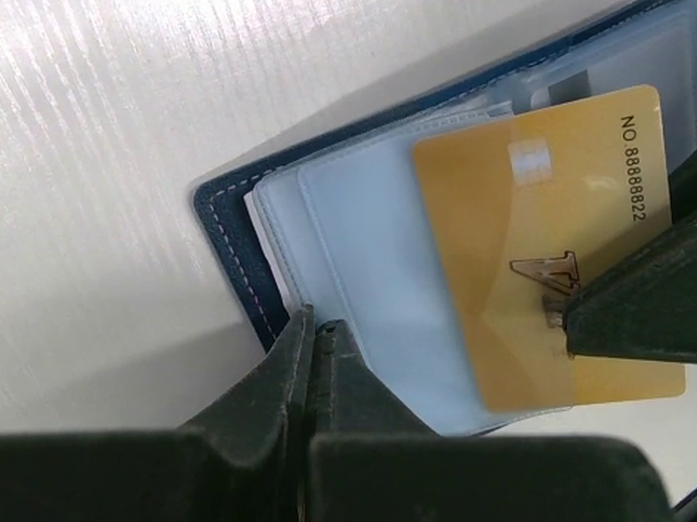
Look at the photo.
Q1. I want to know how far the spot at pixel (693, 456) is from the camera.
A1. 249 mm

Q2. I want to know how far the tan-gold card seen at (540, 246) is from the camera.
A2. 137 mm

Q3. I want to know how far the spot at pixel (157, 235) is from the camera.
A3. 135 mm

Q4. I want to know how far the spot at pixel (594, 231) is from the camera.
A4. 133 mm

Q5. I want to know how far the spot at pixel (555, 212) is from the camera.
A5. 133 mm

